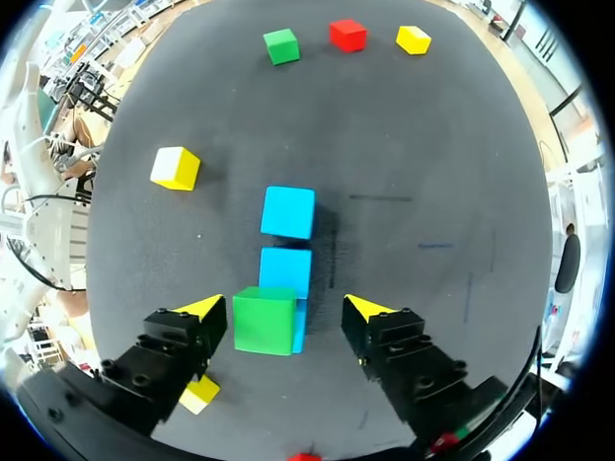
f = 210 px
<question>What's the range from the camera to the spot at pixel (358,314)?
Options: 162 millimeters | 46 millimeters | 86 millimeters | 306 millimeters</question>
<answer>86 millimeters</answer>
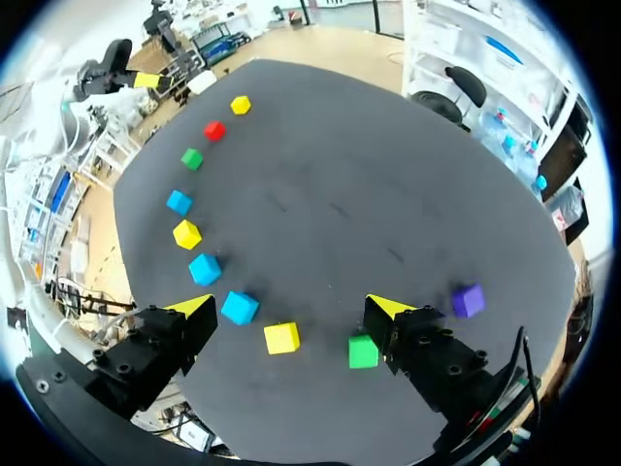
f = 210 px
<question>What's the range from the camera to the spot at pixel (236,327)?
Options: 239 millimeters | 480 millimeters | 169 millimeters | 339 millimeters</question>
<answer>239 millimeters</answer>
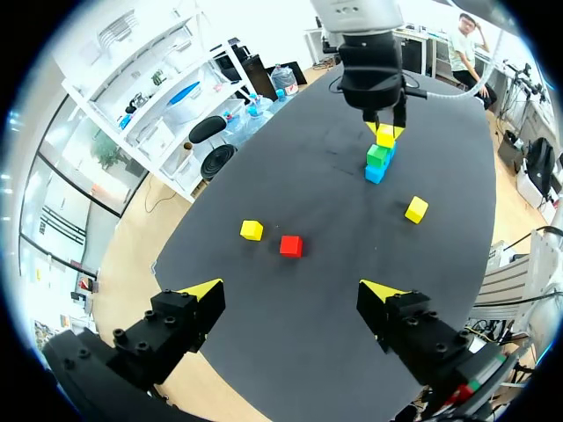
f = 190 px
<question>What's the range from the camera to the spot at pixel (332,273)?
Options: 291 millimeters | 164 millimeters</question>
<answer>291 millimeters</answer>
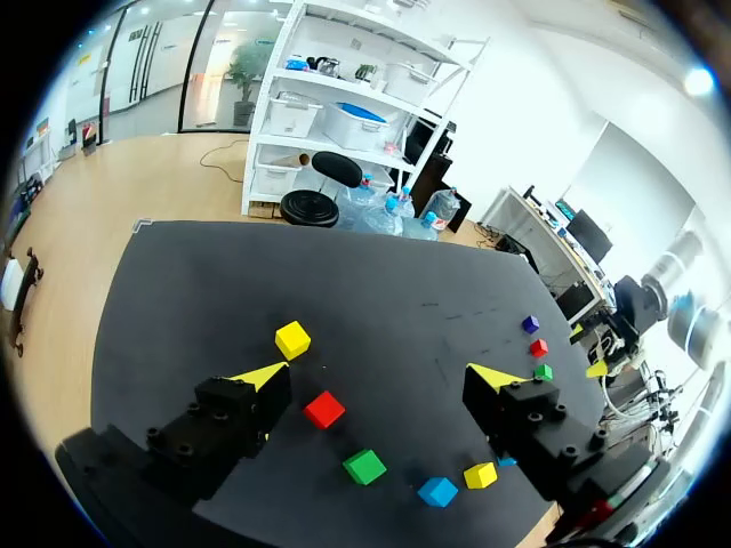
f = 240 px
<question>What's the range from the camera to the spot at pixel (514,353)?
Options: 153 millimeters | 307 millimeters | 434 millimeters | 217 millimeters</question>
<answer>434 millimeters</answer>
